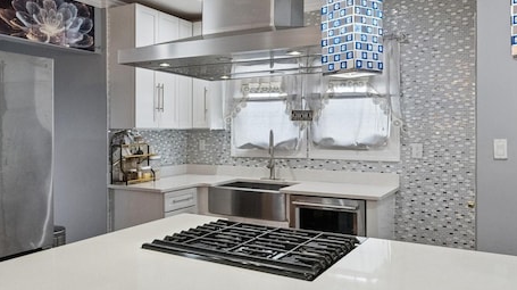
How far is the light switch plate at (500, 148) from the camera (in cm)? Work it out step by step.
Edge pixels: (500, 138), (500, 160)
Real span ≈ 12.4 cm
Span in pixels = 160 - 138 = 22 px
Focal length ≈ 460 px
Distance = focal length * real span / span in pixels = 460 * 12.4 / 22 = 259.3 cm
